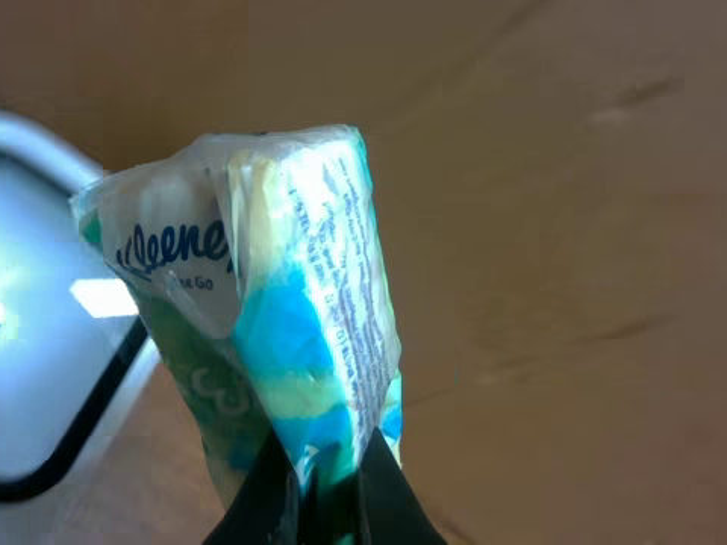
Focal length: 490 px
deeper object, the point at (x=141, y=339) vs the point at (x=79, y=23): The point at (x=79, y=23)
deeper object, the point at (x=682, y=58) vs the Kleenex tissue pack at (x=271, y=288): The point at (x=682, y=58)
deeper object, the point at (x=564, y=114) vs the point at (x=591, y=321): The point at (x=591, y=321)
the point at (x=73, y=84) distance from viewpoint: 0.20 meters
